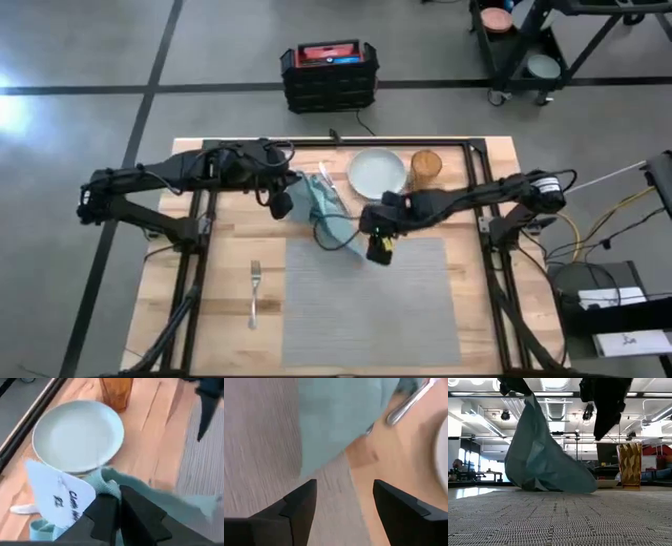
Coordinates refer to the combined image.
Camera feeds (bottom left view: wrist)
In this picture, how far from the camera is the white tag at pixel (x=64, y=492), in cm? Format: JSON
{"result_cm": 10.6}
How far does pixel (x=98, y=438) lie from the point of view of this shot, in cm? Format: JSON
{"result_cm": 48.9}
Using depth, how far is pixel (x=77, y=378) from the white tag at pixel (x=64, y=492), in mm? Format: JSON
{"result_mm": 559}
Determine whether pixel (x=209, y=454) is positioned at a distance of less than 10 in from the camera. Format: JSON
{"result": false}
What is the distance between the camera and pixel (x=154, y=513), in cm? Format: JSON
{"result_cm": 7.6}
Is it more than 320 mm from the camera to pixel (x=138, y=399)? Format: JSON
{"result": true}
